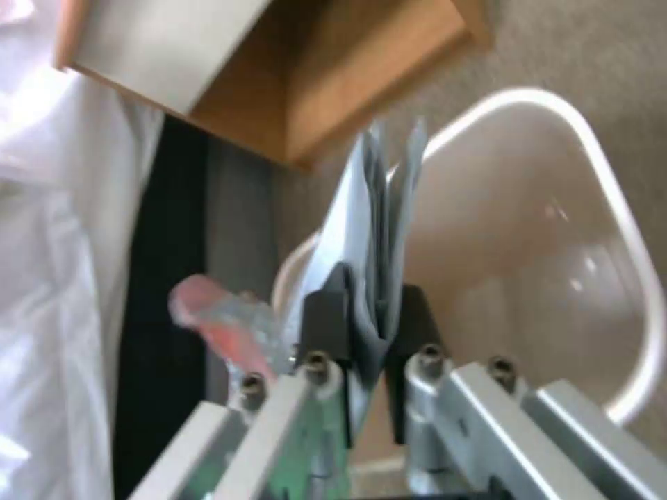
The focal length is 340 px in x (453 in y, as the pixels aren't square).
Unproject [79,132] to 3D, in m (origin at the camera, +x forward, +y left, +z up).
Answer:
(0.467, 0.359, 0.125)

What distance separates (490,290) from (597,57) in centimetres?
24.0

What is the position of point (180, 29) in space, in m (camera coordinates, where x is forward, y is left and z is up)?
(0.398, 0.185, 0.198)

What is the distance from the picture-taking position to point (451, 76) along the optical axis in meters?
0.521

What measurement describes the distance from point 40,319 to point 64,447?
0.109 m

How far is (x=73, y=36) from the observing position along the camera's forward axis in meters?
0.372

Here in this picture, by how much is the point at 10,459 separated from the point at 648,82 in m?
0.719

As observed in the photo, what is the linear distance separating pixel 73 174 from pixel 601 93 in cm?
65.5

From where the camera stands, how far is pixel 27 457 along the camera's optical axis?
1.114ft

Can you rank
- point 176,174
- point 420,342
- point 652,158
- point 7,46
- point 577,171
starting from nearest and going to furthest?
point 420,342, point 577,171, point 652,158, point 7,46, point 176,174

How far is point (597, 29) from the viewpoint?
39.9cm

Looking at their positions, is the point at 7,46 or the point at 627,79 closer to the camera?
the point at 627,79

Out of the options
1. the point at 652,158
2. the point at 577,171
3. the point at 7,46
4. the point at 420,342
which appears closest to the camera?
the point at 420,342

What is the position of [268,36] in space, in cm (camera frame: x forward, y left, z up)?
(69.6, 13.9, 33.4)

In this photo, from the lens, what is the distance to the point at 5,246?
0.356m

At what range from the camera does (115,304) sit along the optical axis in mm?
439

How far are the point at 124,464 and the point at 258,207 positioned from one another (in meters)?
0.447

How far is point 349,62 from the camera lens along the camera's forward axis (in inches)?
22.92

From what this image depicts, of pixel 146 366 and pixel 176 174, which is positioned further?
pixel 176 174

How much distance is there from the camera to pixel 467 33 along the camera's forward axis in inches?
18.21

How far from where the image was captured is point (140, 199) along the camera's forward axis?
1.700 feet

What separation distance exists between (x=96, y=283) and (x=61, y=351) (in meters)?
0.068

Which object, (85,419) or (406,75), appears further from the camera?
(406,75)
